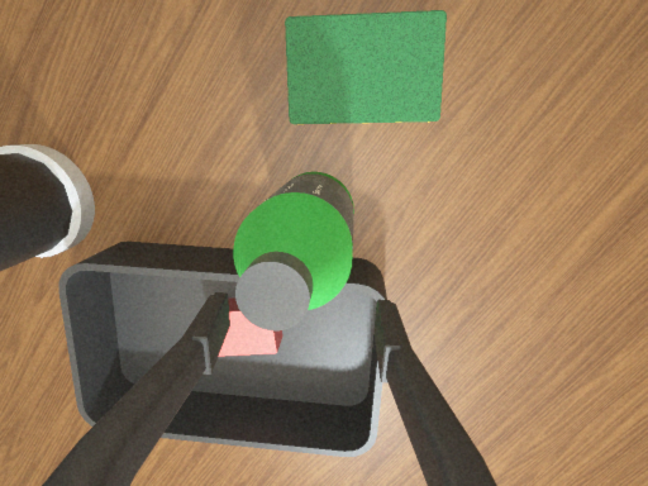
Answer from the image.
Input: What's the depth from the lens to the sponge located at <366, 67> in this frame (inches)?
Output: That's 10 in.
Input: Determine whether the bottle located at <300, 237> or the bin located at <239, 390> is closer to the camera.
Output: The bottle sits closer.
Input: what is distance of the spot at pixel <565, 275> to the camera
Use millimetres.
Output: 312 mm or so.
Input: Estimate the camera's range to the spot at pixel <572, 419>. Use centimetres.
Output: Roughly 35 cm from the viewpoint.
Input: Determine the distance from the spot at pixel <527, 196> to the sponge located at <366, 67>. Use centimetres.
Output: Roughly 16 cm.
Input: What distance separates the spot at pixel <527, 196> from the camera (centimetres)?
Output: Looks like 30 cm.
